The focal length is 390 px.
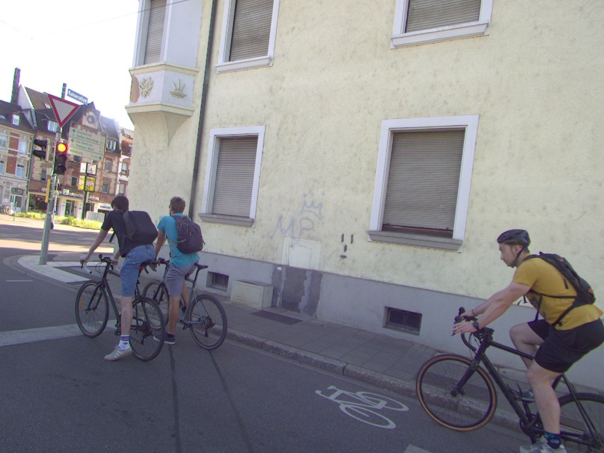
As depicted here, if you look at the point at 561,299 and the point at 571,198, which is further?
the point at 571,198

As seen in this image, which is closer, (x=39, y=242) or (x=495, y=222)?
(x=495, y=222)

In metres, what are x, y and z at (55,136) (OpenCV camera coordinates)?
(-36.11, -12.67, 54.69)

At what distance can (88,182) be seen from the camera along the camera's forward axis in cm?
3228

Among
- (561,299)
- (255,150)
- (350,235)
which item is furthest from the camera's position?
(255,150)

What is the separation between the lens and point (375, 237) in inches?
267

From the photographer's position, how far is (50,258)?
1107 cm

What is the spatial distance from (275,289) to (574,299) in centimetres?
528

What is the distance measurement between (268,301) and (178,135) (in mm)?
4688

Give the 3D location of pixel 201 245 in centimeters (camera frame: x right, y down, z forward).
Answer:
(-131, 24, 493)

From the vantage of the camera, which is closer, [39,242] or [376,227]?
[376,227]

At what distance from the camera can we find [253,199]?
813 cm

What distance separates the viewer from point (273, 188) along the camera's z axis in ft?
26.1

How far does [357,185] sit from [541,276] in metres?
4.19

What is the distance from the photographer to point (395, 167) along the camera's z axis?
7.00 metres

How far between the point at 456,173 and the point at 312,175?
2.54 meters

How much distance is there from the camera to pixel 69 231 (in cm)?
2489

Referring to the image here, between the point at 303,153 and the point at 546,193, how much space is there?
13.3ft

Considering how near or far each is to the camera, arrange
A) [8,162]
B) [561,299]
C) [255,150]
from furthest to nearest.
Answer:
[8,162] → [255,150] → [561,299]

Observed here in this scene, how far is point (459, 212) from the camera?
6.29m

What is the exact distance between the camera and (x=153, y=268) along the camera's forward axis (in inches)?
173

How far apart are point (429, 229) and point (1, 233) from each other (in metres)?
19.1

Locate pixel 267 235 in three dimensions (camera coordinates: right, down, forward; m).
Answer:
(-0.71, 0.19, 7.93)
